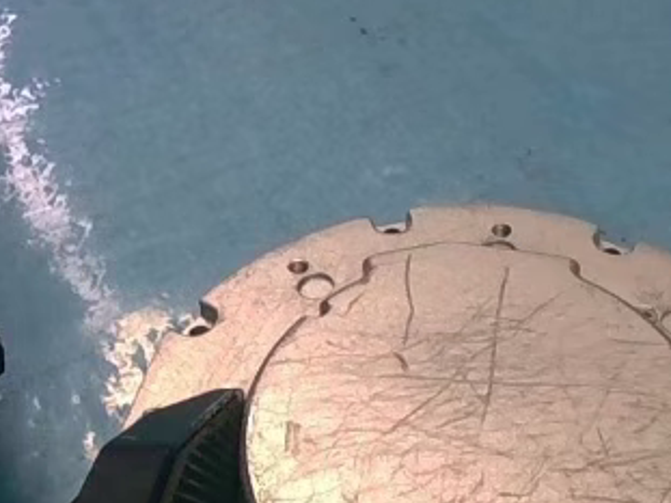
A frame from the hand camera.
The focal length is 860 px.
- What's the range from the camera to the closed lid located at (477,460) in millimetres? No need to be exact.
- 95 millimeters.
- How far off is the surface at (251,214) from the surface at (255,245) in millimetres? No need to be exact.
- 10 millimeters.
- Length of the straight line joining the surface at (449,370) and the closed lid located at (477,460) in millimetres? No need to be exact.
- 13 millimeters.
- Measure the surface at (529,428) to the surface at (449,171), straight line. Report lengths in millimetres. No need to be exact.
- 106 millimeters.
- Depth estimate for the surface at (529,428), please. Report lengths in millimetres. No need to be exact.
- 97 millimeters.
